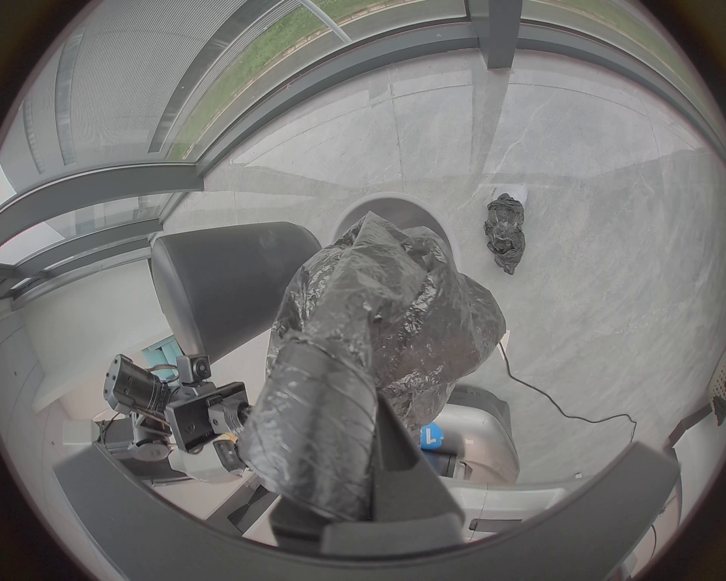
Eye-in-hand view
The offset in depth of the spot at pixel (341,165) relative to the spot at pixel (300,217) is -124 millimetres.
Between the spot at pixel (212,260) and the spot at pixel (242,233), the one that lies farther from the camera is the spot at pixel (242,233).
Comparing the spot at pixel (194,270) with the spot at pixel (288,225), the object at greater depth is the spot at pixel (288,225).
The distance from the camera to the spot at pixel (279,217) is 692 millimetres.
